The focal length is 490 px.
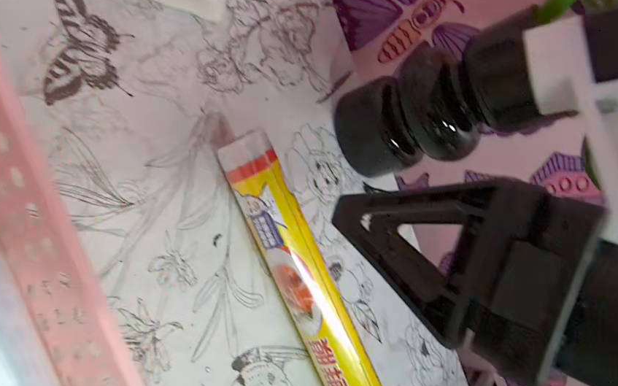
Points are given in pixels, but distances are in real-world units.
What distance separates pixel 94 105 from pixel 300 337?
229 mm

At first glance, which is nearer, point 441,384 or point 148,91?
point 148,91

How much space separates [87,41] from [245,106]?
14.9 centimetres

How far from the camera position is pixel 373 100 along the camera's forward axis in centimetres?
49.4

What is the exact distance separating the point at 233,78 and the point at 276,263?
15.0 centimetres

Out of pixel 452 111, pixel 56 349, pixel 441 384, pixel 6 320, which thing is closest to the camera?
pixel 6 320

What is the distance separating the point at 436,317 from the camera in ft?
0.730

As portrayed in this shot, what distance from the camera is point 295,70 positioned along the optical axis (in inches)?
19.05

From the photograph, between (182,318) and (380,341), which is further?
(380,341)

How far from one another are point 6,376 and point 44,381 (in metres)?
0.019

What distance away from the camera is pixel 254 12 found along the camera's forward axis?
455mm

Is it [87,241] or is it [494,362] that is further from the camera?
[87,241]

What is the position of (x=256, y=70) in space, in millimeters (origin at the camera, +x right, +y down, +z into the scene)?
(-50, -103, 435)

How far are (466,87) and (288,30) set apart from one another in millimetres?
168

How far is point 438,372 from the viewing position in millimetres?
556

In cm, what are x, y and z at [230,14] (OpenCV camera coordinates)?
(-7.2, -14.8, 42.5)

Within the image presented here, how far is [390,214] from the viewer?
24.6cm

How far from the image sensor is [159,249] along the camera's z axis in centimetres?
30.6

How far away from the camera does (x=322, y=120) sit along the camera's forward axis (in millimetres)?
498

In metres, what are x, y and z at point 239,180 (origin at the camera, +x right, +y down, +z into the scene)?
(-0.053, -0.009, 0.355)

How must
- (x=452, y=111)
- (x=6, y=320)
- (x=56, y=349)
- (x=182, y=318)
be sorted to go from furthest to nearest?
(x=452, y=111)
(x=182, y=318)
(x=56, y=349)
(x=6, y=320)

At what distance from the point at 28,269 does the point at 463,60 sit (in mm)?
384

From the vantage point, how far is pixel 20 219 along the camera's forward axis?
18.6 cm
